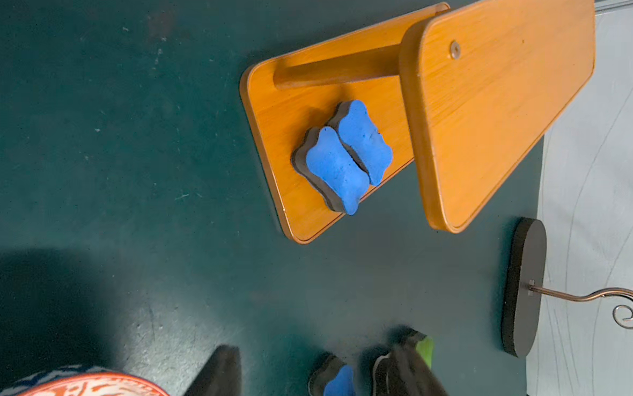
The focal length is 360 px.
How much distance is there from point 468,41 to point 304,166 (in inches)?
5.42

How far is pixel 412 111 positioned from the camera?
152mm

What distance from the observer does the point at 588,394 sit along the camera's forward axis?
0.673 m

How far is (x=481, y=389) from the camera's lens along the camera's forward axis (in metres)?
0.572

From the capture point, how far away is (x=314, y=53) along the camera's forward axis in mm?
276

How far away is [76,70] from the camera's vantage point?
0.595ft

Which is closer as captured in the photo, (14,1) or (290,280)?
(14,1)

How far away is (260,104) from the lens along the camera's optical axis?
0.249 m

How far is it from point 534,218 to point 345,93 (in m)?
0.543

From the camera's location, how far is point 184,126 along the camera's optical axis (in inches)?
8.73

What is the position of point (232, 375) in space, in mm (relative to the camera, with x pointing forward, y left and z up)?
(93, 21, -40)

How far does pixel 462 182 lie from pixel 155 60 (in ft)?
0.595

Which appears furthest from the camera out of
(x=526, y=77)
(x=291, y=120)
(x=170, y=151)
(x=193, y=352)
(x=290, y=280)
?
(x=290, y=280)

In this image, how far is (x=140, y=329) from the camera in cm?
22.1

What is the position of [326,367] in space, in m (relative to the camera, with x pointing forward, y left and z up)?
(0.320, -0.008, -0.134)

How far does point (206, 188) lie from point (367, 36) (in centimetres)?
19.3

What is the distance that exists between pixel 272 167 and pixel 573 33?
0.754 ft

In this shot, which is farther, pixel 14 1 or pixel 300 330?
pixel 300 330

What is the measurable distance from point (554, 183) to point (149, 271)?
2.394 ft

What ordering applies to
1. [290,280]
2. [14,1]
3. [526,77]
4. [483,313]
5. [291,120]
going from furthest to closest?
[483,313], [290,280], [291,120], [526,77], [14,1]

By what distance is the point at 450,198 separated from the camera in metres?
0.169

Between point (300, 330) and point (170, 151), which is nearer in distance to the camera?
point (170, 151)

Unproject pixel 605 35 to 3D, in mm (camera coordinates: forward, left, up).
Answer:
(627, -521, 276)
